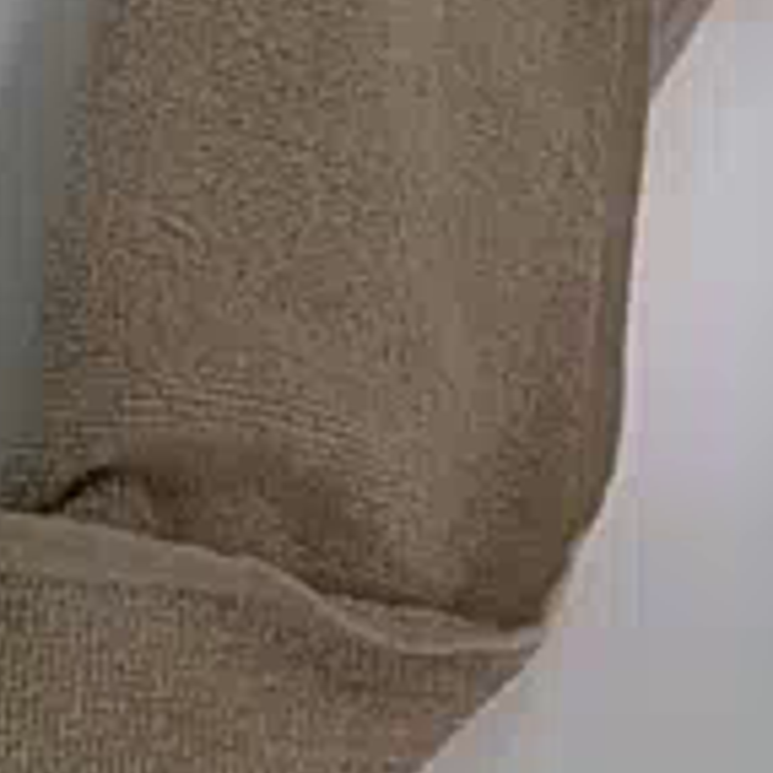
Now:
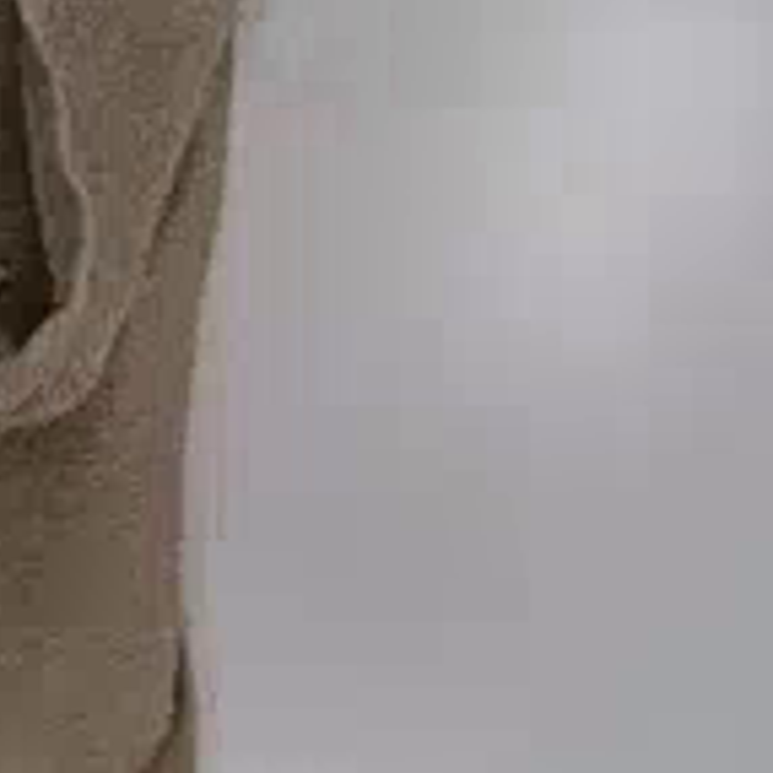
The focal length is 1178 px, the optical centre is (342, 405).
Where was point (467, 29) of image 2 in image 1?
[651, 558]
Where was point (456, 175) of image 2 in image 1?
[657, 741]
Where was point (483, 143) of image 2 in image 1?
[683, 691]
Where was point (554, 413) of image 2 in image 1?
out of view
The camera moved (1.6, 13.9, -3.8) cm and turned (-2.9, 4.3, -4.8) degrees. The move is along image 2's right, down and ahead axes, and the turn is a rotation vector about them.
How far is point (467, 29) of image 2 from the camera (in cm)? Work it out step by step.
In image 1: (651, 558)
Lens distortion: small
With the camera's turn undone = (651, 558) rotated by (2.9, -4.3, 4.8) degrees = (546, 517)
Disparity in y = 517 - 29 = 488 px
Pixels from centre = 517 - 405 = 112 px
Depth = (focal length · move down - pixels from centre · move ahead) / disparity = (1178 · 13.9 - 112 · (-3.8)) / 488 = (16374.2 - (-425.6)) / 488 = 16799.8 / 488 = 34.4 cm
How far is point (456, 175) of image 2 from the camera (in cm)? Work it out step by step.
In image 1: (657, 741)
Lens distortion: small
With the camera's turn undone = (657, 741) rotated by (2.9, -4.3, 4.8) degrees = (535, 693)
Disparity in y = 693 - 175 = 518 px
Pixels from centre = 693 - 405 = 288 px
Depth = (focal length · move down - pixels from centre · move ahead) / disparity = (1178 · 13.9 - 288 · (-3.8)) / 518 = (16374.2 - (-1094.4)) / 518 = 17468.6 / 518 = 33.7 cm
